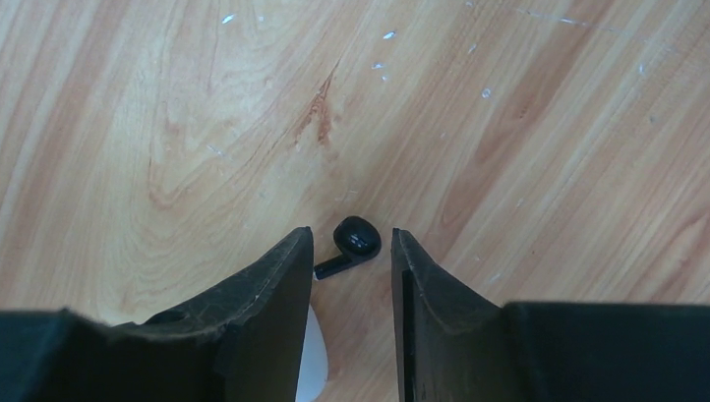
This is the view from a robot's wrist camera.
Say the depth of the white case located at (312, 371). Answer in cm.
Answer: about 16.3 cm
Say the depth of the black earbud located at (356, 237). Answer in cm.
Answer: about 15.9 cm
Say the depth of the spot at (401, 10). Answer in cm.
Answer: about 14.1 cm
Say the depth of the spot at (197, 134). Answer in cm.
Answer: about 15.3 cm
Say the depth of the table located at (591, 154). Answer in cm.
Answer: about 15.8 cm
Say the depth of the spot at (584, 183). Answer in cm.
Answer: about 16.1 cm
